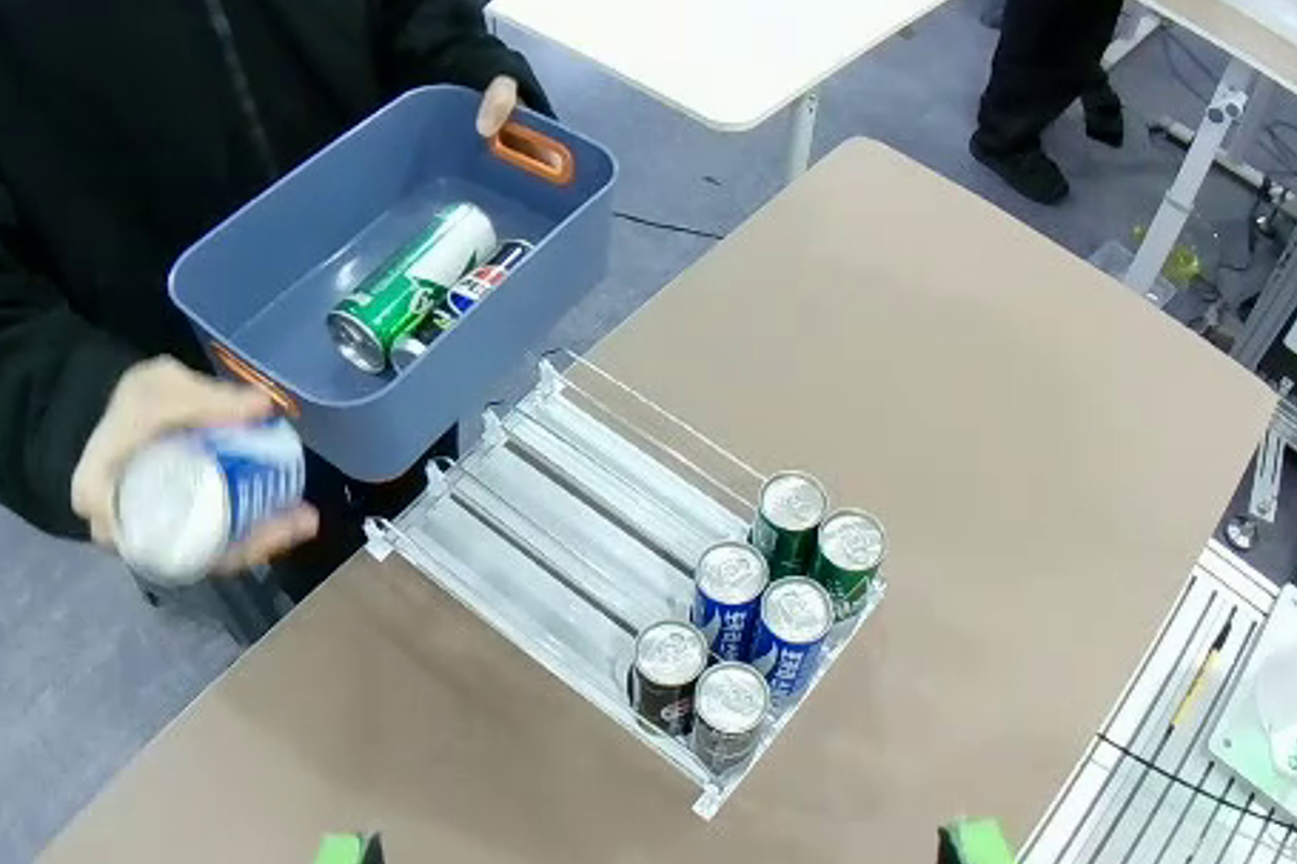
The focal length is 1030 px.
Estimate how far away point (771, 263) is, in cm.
106.4
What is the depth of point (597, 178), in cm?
70.5
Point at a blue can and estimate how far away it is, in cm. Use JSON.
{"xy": [796, 611], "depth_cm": 70.5}
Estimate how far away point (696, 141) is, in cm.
246.0
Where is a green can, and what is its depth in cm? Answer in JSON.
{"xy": [406, 289], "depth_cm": 64.3}
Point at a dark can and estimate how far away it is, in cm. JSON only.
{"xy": [671, 648], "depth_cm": 71.0}
